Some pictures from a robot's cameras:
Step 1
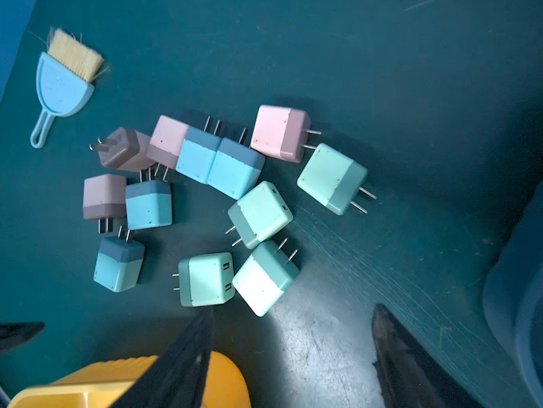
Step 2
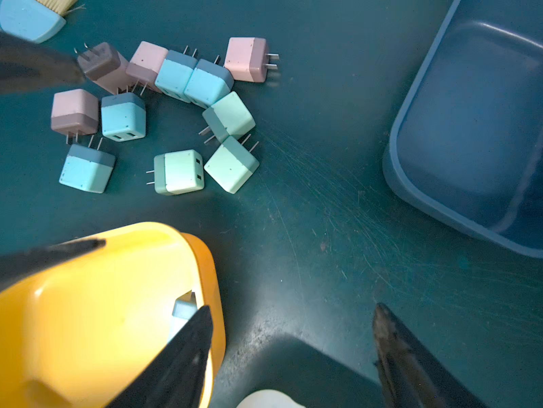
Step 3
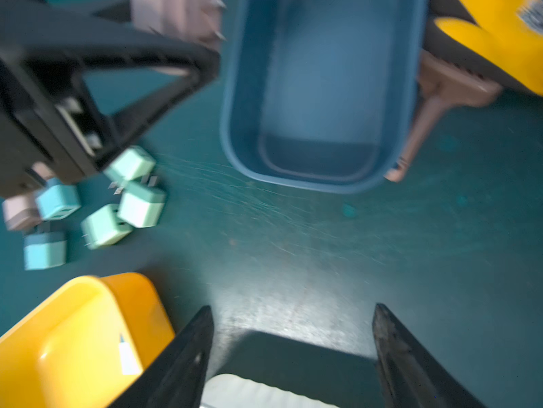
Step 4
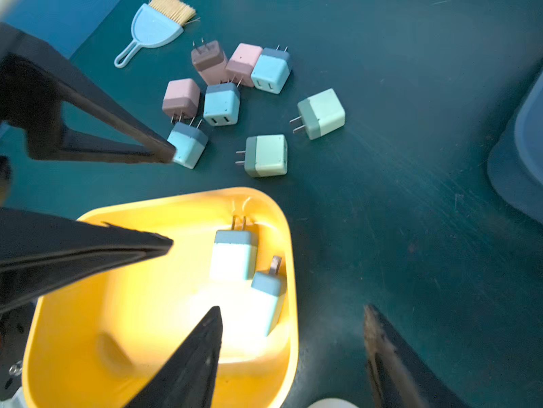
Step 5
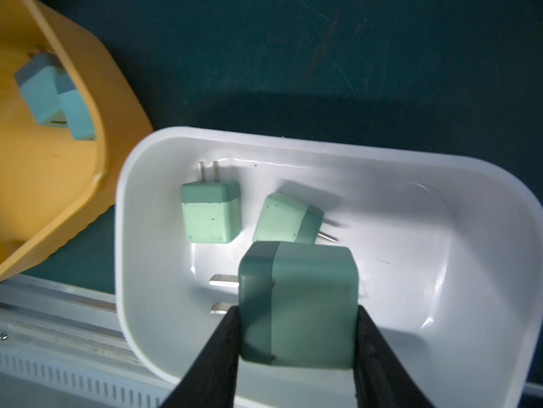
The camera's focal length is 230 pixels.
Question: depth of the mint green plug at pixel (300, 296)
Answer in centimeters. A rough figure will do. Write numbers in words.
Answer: eight centimetres

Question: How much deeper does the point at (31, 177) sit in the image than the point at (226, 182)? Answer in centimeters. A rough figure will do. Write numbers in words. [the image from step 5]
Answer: six centimetres

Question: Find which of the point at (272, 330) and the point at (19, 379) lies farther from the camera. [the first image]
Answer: the point at (19, 379)

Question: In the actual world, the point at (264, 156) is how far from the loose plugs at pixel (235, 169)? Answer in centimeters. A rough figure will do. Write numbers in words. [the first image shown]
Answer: four centimetres

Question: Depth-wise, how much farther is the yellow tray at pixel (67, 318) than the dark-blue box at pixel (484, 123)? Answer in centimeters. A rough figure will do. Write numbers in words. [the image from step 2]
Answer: four centimetres

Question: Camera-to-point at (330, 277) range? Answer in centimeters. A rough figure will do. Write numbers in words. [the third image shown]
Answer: twenty-five centimetres

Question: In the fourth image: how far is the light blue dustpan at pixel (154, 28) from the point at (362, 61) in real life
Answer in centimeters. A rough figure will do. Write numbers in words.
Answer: thirty-seven centimetres

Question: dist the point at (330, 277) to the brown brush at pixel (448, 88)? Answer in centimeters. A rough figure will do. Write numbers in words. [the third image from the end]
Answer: twenty-two centimetres

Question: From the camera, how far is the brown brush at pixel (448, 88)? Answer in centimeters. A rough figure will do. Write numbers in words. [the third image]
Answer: twenty-one centimetres

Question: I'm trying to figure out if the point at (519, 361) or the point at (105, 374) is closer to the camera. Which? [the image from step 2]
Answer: the point at (519, 361)

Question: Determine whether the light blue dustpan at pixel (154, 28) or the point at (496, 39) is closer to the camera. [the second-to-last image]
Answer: the point at (496, 39)

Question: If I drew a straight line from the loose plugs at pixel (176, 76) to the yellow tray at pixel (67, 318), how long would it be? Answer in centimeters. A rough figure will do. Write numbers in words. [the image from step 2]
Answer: twenty-eight centimetres

